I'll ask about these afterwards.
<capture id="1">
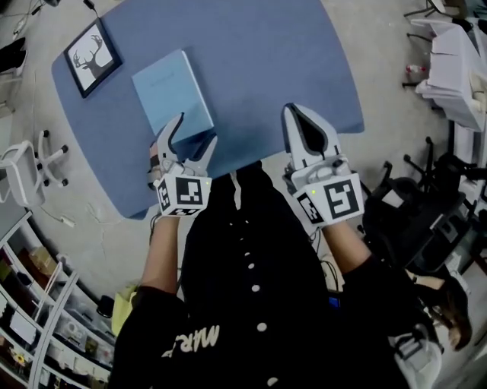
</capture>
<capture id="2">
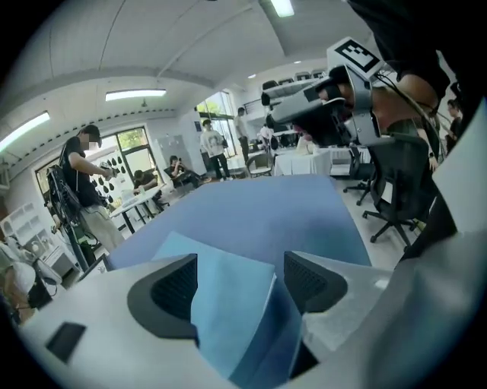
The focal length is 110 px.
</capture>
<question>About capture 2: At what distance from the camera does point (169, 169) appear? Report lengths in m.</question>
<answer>2.77 m</answer>
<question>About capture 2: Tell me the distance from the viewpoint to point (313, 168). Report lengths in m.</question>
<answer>1.35 m</answer>
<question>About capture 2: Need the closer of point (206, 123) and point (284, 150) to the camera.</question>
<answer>point (284, 150)</answer>
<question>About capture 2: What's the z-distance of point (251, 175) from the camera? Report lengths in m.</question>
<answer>2.28 m</answer>
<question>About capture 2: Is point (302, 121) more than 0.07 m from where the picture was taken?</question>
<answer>yes</answer>
